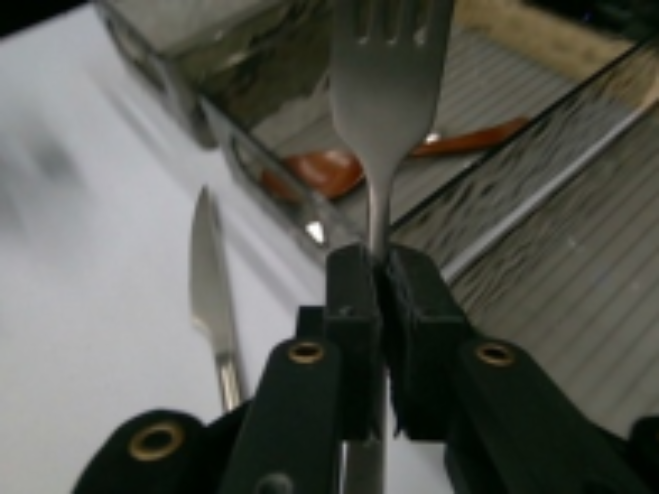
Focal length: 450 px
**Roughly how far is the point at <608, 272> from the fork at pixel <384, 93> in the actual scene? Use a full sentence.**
Going straight from the point at <608, 272> to the fork at pixel <384, 93> covers 208 millimetres.

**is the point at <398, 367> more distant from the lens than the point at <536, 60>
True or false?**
false

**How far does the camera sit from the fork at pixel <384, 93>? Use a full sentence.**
The z-distance from the camera to the fork at pixel <384, 93> is 90 millimetres.

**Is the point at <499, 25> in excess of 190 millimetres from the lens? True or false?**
true

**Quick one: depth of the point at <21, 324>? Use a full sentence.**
The distance from the camera to the point at <21, 324> comes out to 261 millimetres.

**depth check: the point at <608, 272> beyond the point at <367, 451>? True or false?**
true

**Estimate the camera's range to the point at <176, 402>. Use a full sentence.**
The distance between the lens and the point at <176, 402> is 223 millimetres.

